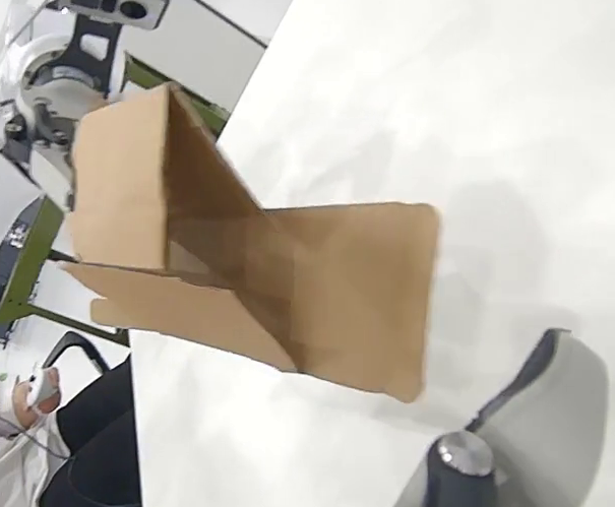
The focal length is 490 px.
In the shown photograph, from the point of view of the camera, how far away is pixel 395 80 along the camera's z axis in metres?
0.416

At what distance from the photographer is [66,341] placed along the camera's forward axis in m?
1.049

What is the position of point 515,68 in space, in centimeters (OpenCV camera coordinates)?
(12.1, -10.9, 31.7)

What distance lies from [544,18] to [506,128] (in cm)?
7.1

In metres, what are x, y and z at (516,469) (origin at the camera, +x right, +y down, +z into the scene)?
(0.034, 0.035, 0.081)

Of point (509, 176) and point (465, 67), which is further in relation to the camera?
point (465, 67)

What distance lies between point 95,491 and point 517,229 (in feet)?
2.563

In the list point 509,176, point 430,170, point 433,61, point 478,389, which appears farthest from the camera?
point 433,61

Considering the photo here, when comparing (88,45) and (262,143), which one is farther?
(262,143)

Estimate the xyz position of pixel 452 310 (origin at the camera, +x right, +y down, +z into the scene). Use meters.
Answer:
(0.079, 0.031, 0.284)

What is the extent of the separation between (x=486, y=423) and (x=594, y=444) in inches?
0.66

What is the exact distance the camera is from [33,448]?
856mm

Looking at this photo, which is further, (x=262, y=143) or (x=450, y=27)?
(x=262, y=143)

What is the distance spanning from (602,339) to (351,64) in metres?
0.352

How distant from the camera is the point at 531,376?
9.2 cm

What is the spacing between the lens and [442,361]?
27.4 cm

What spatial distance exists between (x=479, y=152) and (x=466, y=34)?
4.15 inches

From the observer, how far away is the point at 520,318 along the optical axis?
250 mm

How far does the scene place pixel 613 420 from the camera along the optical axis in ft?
0.658

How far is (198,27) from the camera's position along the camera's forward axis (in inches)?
59.01

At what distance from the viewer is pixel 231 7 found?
2986 mm

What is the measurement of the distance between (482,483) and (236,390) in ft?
1.246

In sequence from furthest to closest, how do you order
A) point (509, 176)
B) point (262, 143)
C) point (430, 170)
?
point (262, 143) → point (430, 170) → point (509, 176)
